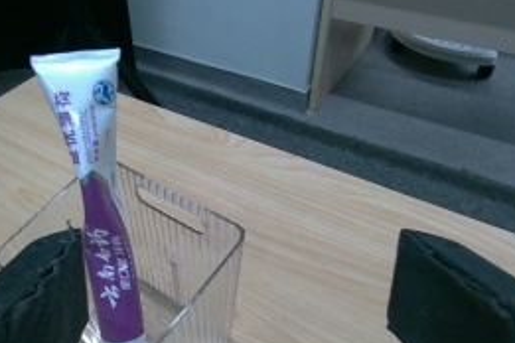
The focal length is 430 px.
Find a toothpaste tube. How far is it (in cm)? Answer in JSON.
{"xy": [75, 73], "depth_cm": 21.9}
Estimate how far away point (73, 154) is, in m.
0.226
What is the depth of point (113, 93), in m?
0.229
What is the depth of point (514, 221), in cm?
111.4
